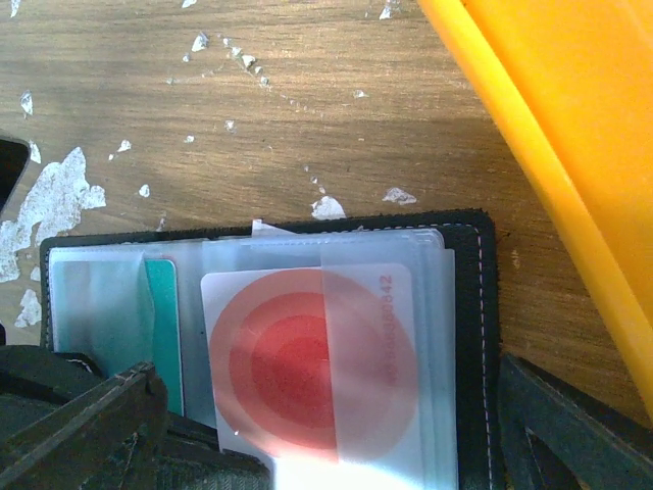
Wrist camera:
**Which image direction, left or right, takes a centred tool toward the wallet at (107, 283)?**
left

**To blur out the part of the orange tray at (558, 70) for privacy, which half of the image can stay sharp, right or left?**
left

